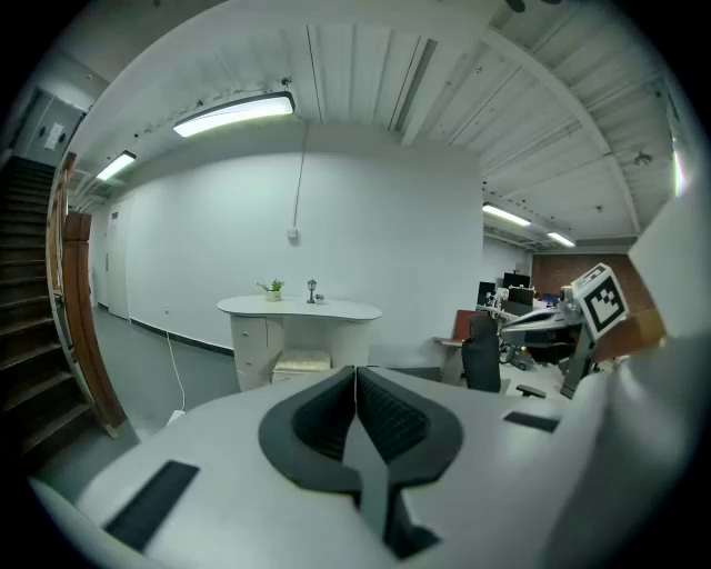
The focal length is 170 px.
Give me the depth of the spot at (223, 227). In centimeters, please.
Approximately 144 centimeters.
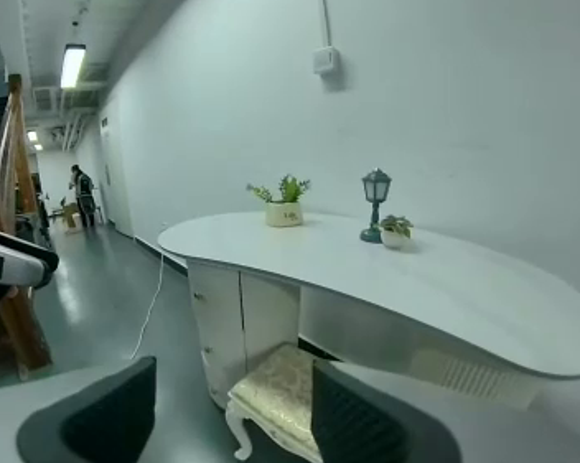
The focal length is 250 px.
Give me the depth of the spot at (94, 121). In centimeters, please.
Approximately 345 centimeters.
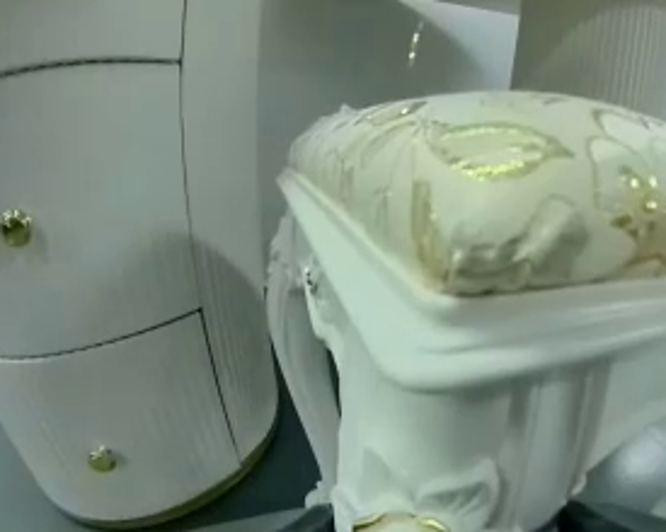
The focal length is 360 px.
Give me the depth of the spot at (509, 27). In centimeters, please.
Approximately 78 centimeters.
